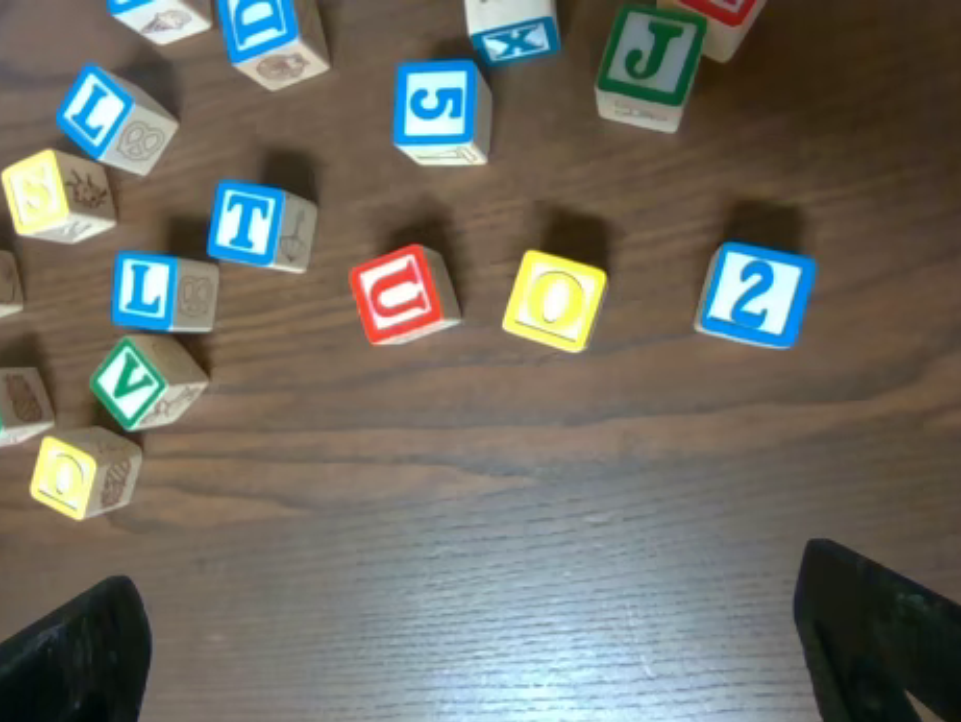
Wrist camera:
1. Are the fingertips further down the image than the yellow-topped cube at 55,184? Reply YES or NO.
YES.
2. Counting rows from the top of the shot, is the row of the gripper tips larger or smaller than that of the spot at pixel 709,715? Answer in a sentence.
The row number is smaller for the gripper tips.
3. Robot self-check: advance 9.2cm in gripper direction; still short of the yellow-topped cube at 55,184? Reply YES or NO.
YES
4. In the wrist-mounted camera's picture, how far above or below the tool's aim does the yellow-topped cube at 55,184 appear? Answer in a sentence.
Moving 2.5cm up aligns it.
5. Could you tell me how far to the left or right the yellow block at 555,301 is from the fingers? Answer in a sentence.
My estimate is 3.6cm right.
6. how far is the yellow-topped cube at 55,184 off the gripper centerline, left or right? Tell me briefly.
From here, 17.1cm left.
